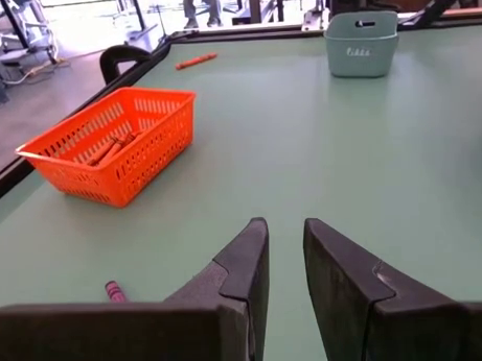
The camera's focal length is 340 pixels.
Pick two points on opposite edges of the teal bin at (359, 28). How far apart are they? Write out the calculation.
True size ≈ 10.2 cm
Edge pixels: (326, 44), (396, 44)
Size in the image = 396 - 326 = 70 px
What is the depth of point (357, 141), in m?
0.392
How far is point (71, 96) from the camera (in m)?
2.929
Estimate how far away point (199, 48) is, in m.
0.770
